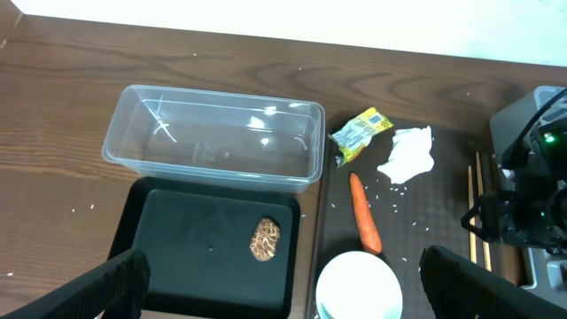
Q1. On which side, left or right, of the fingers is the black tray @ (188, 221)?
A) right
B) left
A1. B) left

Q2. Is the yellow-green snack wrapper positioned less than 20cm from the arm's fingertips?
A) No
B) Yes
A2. A) No

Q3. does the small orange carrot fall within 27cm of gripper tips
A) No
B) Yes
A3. A) No

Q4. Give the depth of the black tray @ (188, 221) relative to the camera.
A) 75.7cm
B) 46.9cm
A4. B) 46.9cm

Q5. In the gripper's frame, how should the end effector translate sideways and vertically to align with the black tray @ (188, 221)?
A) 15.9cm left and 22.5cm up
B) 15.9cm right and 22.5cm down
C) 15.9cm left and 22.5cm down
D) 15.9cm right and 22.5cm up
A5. C) 15.9cm left and 22.5cm down

